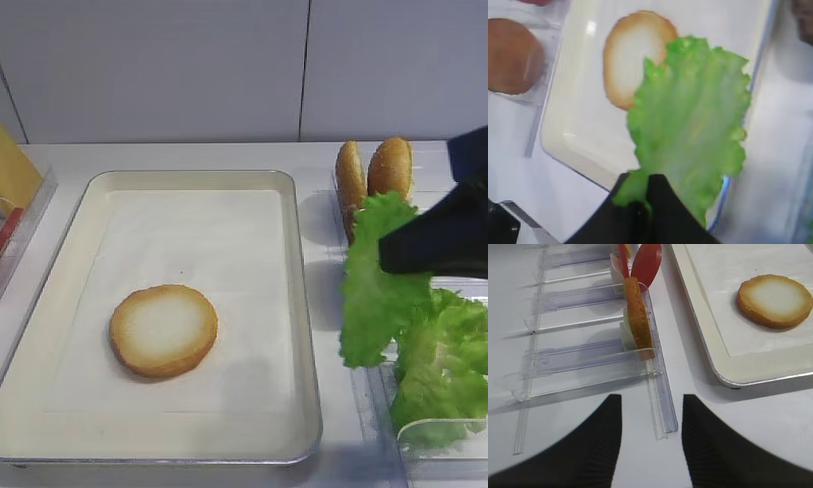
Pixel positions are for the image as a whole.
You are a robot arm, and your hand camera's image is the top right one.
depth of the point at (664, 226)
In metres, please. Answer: Somewhere near 0.084 metres.
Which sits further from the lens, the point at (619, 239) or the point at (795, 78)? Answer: The point at (795, 78), it's more distant.
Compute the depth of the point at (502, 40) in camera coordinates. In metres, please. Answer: The depth is 0.433 metres.
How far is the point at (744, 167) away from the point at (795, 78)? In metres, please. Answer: About 0.074 metres, straight-line.
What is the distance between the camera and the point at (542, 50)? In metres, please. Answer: Estimated at 0.467 metres.
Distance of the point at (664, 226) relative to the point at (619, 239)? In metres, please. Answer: My estimate is 0.012 metres.
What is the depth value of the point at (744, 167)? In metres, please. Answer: It's 0.270 metres away.
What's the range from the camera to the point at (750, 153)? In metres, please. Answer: Somewhere near 0.268 metres.
